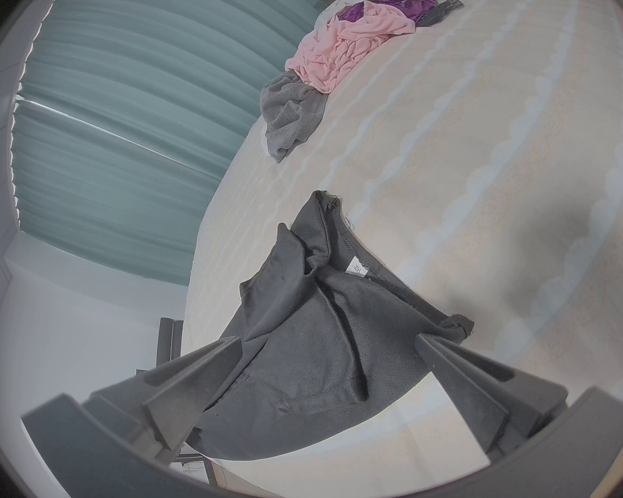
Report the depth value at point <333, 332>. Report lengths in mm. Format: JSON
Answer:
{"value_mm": 144}
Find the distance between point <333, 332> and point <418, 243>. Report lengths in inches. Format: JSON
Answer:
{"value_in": 3.7}
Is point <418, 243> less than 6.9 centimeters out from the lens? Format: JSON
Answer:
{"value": false}
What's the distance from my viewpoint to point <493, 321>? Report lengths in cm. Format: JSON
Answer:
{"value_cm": 7.4}
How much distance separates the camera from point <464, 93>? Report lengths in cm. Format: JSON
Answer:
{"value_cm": 10.8}
